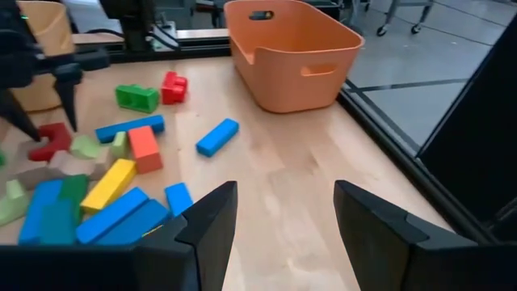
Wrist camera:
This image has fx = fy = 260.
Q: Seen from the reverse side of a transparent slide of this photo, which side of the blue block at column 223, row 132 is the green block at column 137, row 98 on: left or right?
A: right
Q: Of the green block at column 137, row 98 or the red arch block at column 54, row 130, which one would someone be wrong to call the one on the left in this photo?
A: the green block
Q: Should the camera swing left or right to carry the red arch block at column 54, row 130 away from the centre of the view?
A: right
